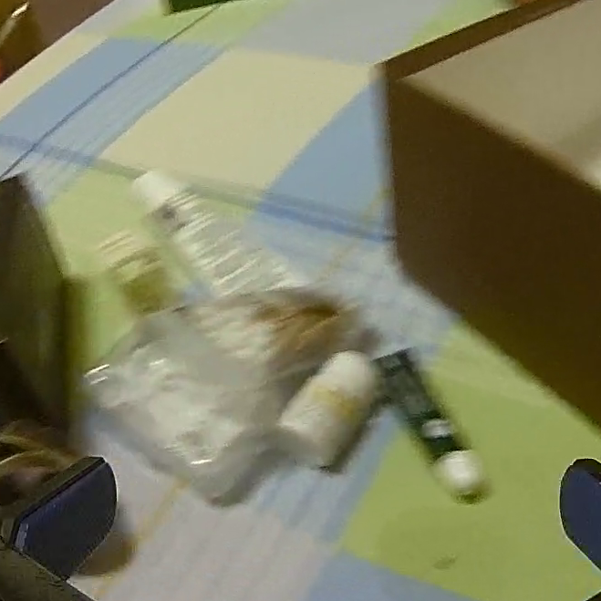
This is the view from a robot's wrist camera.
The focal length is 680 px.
Find a white cap and give the pixel.
(461, 474)
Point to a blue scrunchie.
No blue scrunchie in view.
Please tell me the depth of the small white bottle as seen from the camera.
27.6 cm.
